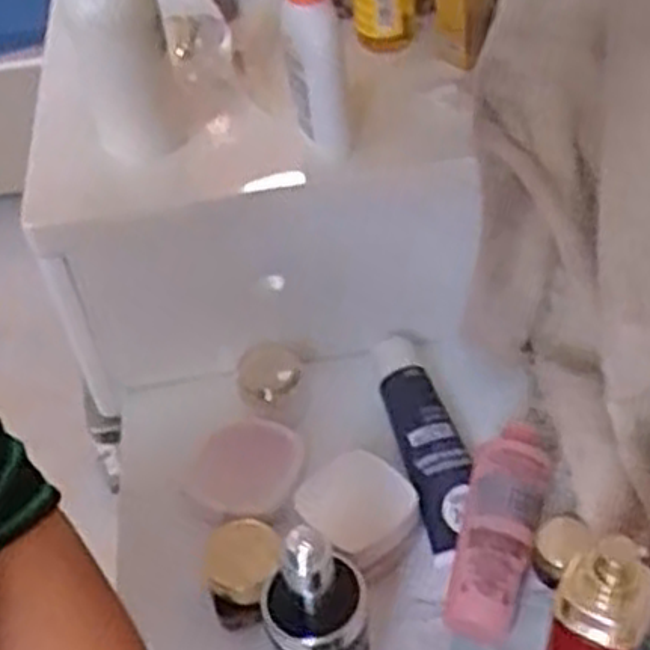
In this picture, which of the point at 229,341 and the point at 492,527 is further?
the point at 229,341

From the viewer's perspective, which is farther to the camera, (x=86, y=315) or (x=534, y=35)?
(x=86, y=315)

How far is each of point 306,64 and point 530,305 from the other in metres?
0.199

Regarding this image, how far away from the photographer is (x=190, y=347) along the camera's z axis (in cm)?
66.0

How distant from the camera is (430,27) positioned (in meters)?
0.665

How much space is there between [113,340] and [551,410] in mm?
273

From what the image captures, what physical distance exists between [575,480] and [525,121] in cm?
19.9

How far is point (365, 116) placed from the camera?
0.666 m

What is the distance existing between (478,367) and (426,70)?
19.3 cm

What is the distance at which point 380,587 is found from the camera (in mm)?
566

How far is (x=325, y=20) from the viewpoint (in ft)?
1.818

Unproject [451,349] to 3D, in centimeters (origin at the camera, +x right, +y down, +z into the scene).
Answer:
(8.3, 1.6, 69.0)

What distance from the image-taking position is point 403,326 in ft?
2.303

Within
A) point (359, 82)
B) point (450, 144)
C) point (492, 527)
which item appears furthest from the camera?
point (359, 82)

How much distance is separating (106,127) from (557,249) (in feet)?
0.919

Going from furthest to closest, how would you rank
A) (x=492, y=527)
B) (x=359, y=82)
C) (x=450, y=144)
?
(x=359, y=82) > (x=450, y=144) > (x=492, y=527)

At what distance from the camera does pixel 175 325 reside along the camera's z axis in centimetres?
64.9

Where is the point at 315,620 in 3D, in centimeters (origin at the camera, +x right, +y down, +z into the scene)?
(-0.4, 13.2, 47.2)

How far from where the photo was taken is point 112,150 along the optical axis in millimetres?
643

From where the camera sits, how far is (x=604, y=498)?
0.554 m

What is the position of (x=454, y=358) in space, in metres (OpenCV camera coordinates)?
(0.085, 0.022, 0.690)

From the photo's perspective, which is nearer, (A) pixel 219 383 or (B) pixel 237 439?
(B) pixel 237 439

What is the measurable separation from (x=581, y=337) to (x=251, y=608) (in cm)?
25.0
